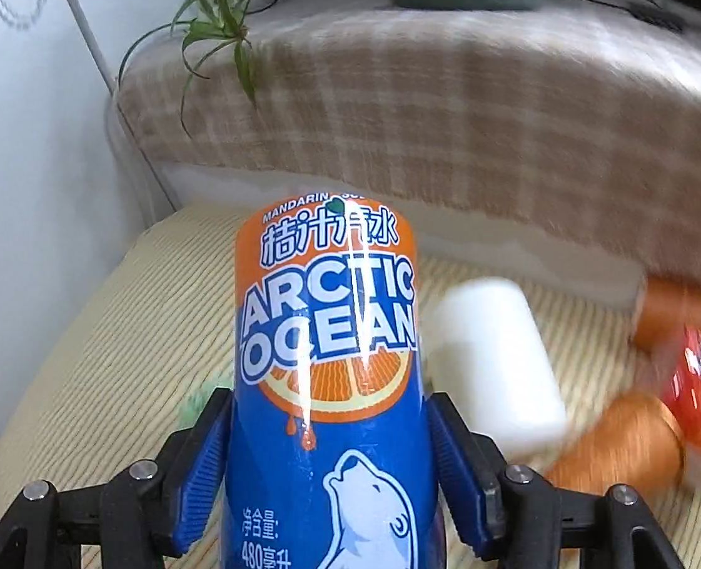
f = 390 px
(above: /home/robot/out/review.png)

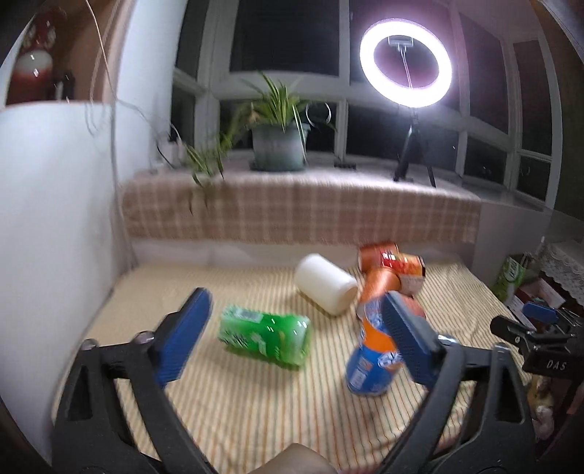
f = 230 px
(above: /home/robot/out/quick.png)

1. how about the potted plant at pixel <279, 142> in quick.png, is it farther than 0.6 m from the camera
No
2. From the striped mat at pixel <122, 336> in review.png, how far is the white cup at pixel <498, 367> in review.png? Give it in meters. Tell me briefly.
0.342 m
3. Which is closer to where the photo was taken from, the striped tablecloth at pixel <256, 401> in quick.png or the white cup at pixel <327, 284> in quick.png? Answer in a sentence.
The striped tablecloth sits closer.
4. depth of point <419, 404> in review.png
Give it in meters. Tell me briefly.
Roughly 0.100 m.
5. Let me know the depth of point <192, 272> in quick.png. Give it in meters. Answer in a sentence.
That's 0.456 m.
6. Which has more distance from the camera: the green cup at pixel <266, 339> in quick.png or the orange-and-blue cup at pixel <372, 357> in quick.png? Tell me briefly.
the green cup
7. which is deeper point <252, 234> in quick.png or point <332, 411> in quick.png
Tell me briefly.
Point <252, 234> in quick.png, by depth.
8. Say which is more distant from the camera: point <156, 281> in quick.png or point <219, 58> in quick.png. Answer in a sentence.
That would be point <219, 58> in quick.png.
